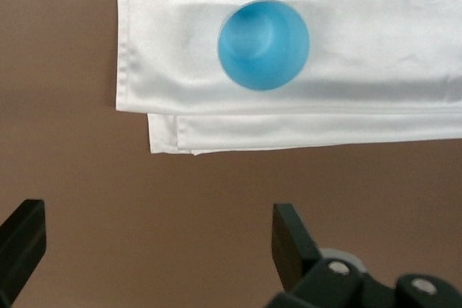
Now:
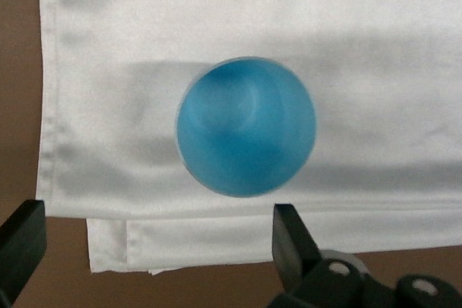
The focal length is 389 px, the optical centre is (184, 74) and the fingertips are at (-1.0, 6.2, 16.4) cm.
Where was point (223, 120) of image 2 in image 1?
[247, 46]
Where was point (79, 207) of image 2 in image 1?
[146, 105]
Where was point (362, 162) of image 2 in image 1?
[348, 79]
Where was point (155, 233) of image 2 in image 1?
[197, 125]
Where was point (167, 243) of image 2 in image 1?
[206, 132]
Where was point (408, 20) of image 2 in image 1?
out of view
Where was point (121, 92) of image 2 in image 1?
[174, 25]
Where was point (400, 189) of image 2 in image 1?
[375, 99]
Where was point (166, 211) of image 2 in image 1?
[205, 110]
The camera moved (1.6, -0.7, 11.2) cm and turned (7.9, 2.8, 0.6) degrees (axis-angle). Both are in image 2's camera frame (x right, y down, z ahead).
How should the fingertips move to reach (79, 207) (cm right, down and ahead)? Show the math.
Same point in image 1: (146, 105)
Lens distortion: small
Corrected for the turn = (146, 105) rotated by (-7.9, -2.8, -0.6) degrees = (126, 161)
Parallax in x = 126 - 79 = 47 px
Pixels from centre = 126 - 184 = -58 px
Depth = (focal length * move right - pixels from centre * move ahead) / parallax = (389 * 1.6 - (-58) * 11.2) / 47 = (622.4 - (-649.6)) / 47 = 1272 / 47 = 27.1 cm
Right of the camera = (x - centre x) * depth / focal length = (79 - 184) * 27.1 / 389 = -7.3 cm
Down from the camera = (y - centre y) * depth / focal length = (207 - 74) * 27.1 / 389 = 9.3 cm
From the fingertips = (right, down, depth) - fingertips = (-7.3, 9.3, 27.1) - (-1.0, 6.2, 16.4) = (-6.3, 3.1, 10.7) cm
Would closing now pinch that exact spot? no
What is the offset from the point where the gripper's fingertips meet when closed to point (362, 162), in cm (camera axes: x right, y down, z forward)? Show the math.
Same point in image 1: (348, 79)
Lens distortion: small
Corrected for the turn = (348, 79) rotated by (-7.9, -2.8, -0.6) degrees = (328, 131)
Parallax in x = 328 - 362 = -34 px
Pixels from centre = 328 - 184 = 144 px
Depth = (focal length * move right - pixels from centre * move ahead) / parallax = (389 * 1.6 - 144 * 11.2) / (-34) = (622.4 - 1612.8) / (-34) = -990.4 / (-34) = 29.1 cm
Right of the camera ~ 13.5 cm
Down from the camera ~ 6.7 cm
From the fingertips = (right, down, depth) - fingertips = (13.5, 6.7, 29.1) - (-1.0, 6.2, 16.4) = (14.5, 0.5, 12.7) cm
Would closing now pinch that exact spot? no
